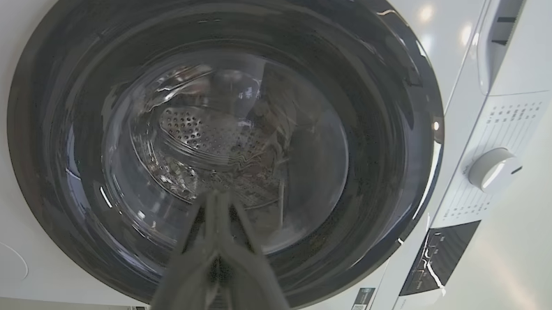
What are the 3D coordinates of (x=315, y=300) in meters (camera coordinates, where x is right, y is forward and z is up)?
(0.054, 0.493, -0.207)

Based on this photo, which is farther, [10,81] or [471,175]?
[471,175]

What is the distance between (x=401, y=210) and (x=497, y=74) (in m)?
0.176

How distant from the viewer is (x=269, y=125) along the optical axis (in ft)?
1.395

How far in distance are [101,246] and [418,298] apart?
52.0 cm

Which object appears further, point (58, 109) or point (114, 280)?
point (114, 280)

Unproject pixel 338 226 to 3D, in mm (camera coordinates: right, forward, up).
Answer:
(78, 453, -93)

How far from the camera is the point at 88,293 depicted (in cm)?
56.3

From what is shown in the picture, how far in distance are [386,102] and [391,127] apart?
2.9 cm

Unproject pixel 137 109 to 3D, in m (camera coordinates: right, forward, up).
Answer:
(-0.164, 0.381, 0.054)

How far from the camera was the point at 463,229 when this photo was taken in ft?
1.704

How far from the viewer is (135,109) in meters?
0.380

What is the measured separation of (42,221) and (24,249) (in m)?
0.153

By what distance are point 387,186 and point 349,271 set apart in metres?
0.140

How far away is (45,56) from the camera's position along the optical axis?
29.9cm

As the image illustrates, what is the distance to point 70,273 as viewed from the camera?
1.735 feet

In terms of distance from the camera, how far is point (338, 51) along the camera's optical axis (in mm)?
333

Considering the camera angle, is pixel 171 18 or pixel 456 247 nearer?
pixel 171 18

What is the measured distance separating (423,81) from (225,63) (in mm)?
195

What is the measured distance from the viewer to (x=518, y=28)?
362 millimetres

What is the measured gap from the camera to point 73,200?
0.399m
